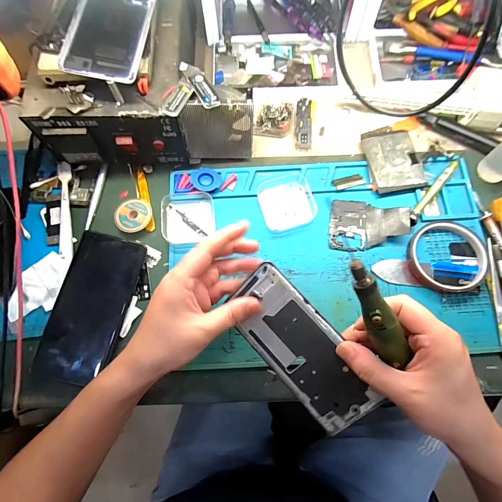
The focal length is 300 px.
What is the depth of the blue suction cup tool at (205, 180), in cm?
37.9
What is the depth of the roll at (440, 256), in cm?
35.0
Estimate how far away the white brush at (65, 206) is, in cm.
36.7
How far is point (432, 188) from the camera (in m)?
0.37
